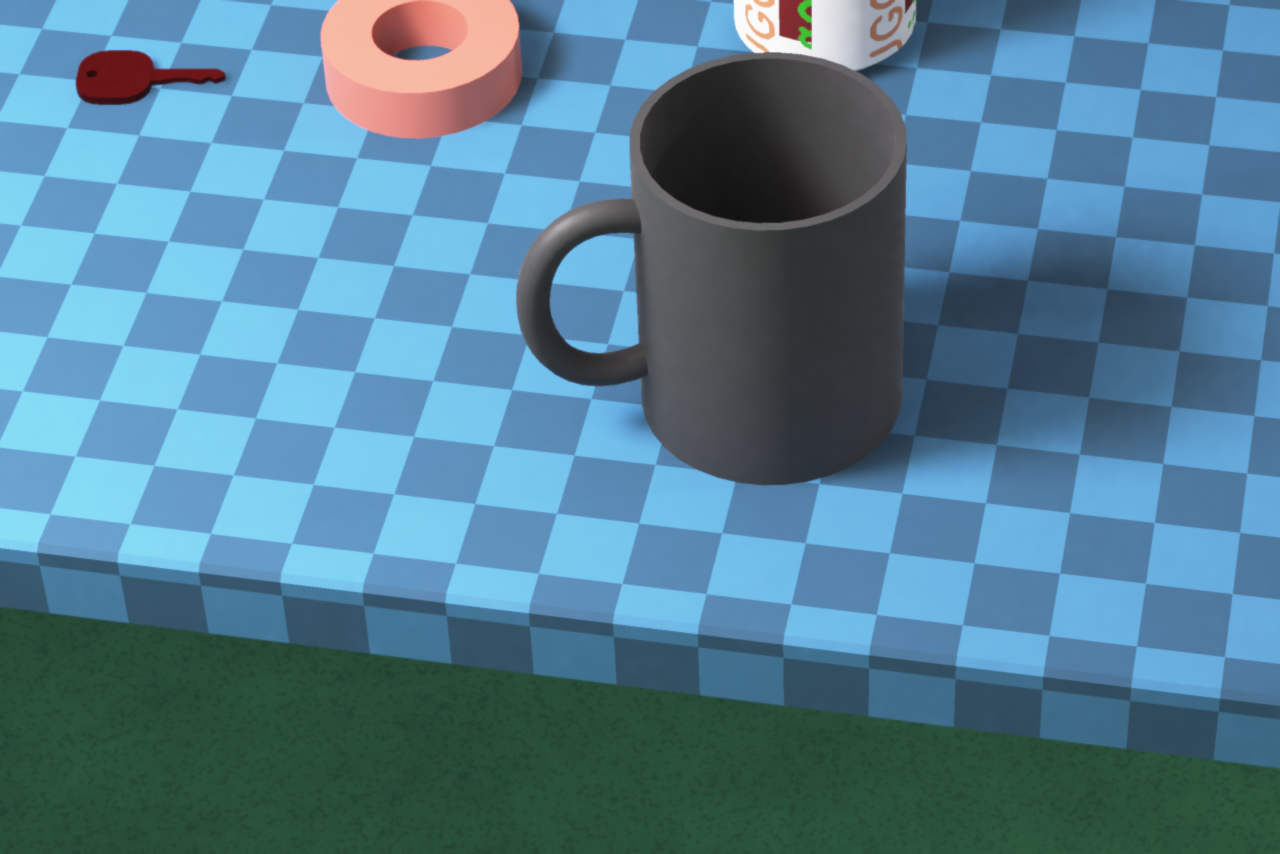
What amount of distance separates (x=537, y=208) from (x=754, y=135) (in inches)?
4.41

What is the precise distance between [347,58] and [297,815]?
0.679 m

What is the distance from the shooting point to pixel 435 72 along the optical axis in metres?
1.236

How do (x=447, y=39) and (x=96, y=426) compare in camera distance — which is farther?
(x=447, y=39)

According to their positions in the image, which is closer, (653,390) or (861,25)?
(653,390)

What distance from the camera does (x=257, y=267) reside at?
3.935 ft

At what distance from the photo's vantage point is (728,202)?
1.142 metres

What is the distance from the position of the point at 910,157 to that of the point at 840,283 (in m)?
0.164

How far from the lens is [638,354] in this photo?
1.122 meters

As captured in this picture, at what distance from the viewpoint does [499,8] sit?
1.259 m

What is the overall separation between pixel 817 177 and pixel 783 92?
3.2 cm

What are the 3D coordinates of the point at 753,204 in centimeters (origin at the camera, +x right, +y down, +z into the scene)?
(3.4, -6.7, 114.5)

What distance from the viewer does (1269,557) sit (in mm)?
1094

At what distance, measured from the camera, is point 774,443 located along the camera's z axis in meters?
1.110

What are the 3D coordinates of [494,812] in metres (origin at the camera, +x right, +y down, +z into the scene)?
(-0.071, 0.187, 1.841)

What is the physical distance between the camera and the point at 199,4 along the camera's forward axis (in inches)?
51.09

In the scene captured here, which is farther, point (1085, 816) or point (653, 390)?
point (1085, 816)

